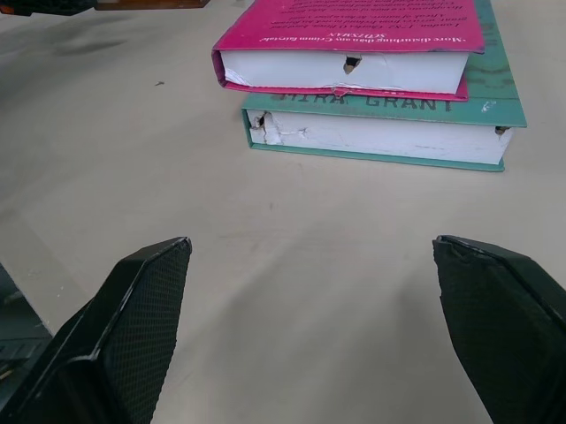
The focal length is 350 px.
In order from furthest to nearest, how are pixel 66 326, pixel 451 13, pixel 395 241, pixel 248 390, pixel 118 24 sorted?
pixel 118 24 → pixel 451 13 → pixel 395 241 → pixel 248 390 → pixel 66 326

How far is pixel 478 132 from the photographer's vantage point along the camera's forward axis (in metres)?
0.190

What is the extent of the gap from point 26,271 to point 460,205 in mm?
244

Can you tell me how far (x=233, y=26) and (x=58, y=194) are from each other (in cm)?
16.5

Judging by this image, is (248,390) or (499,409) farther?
(248,390)

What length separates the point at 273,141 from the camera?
0.238 meters

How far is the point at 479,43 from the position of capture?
0.184 m

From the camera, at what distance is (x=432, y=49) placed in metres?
0.185

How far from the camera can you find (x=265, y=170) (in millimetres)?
228

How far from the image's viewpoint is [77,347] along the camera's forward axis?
0.057 meters

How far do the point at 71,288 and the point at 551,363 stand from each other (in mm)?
201

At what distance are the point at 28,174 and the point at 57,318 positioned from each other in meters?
0.135

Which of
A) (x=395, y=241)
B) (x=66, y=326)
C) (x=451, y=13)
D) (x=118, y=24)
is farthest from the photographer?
(x=118, y=24)

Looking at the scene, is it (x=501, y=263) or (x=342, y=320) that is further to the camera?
(x=342, y=320)

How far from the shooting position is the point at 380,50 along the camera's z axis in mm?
191

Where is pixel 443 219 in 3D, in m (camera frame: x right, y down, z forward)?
(0.088, 0.004, 0.184)

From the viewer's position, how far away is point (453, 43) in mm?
186

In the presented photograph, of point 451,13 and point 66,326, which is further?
point 451,13

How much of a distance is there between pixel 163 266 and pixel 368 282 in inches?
4.23

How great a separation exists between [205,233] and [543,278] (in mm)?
158

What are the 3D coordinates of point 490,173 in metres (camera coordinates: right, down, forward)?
(0.125, -0.023, 0.203)

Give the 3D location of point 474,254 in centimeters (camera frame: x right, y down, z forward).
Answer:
(4.5, 1.0, 7.8)

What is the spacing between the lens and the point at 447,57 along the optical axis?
0.617 ft
